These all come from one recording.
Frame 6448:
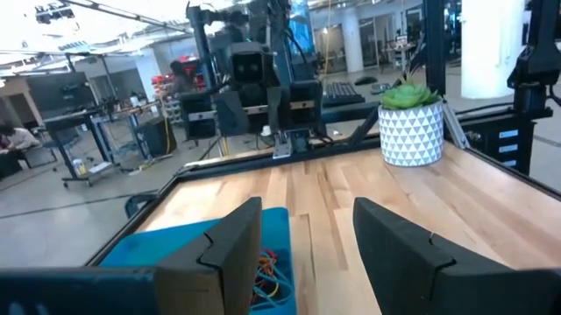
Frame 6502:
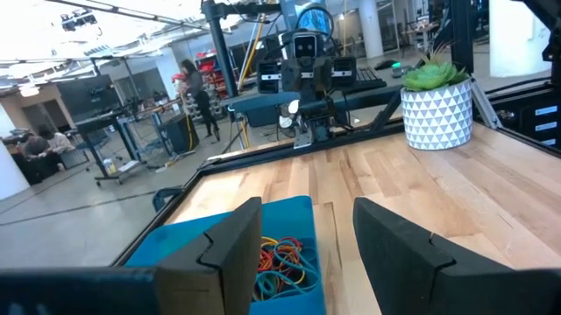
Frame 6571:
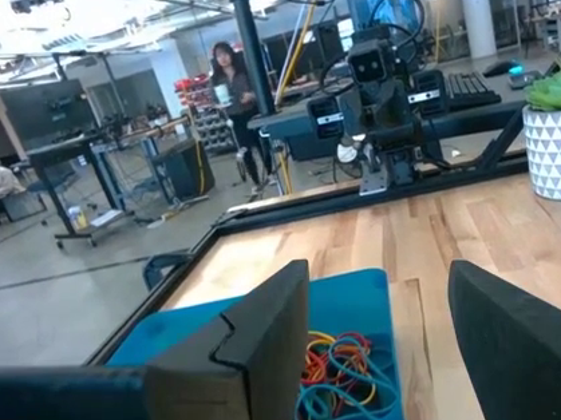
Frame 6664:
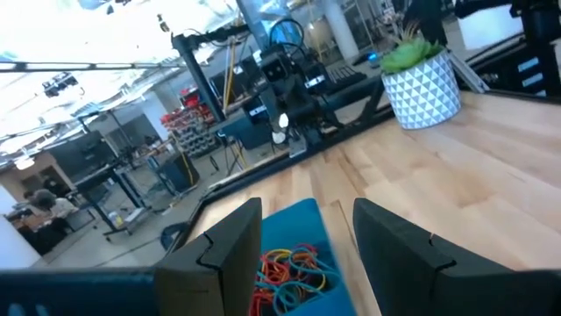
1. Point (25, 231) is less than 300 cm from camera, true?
no
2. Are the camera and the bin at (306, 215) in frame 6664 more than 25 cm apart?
yes
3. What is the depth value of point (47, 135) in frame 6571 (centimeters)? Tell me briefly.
About 399.9 cm.
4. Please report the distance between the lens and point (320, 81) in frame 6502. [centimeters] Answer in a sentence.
It's roughly 52.8 cm from the lens.
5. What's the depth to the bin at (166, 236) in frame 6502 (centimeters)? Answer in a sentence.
The depth is 45.2 cm.
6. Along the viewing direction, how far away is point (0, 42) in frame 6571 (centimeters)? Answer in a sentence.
That's 449.2 cm.
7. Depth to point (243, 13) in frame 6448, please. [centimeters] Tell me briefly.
Looks like 35.0 cm.
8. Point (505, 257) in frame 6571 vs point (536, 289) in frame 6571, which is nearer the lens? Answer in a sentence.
It looks like point (536, 289) in frame 6571 is nearer.
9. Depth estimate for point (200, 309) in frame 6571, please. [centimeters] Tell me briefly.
Roughly 47.0 cm.
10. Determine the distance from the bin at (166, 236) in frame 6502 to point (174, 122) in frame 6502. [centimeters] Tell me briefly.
Around 364.8 cm.
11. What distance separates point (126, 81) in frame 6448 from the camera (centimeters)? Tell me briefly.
Somewhere near 417.1 cm.
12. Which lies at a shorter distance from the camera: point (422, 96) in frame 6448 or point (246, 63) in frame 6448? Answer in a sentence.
Point (246, 63) in frame 6448 sits closer.
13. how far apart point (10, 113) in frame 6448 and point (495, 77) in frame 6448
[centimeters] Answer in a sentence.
I get 640.4 cm.
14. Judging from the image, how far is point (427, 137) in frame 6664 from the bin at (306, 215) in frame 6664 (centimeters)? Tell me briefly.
Just about 31.2 cm.
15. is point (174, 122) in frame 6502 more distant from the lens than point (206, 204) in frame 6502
yes
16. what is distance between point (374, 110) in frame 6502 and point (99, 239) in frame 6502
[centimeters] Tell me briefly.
Roughly 252.2 cm.
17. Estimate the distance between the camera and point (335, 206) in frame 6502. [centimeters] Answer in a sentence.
It's roughly 50.6 cm from the lens.
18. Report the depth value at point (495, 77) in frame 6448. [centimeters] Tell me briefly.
Looks like 326.1 cm.
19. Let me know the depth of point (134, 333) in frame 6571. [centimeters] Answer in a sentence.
The camera is 46.0 cm from point (134, 333) in frame 6571.
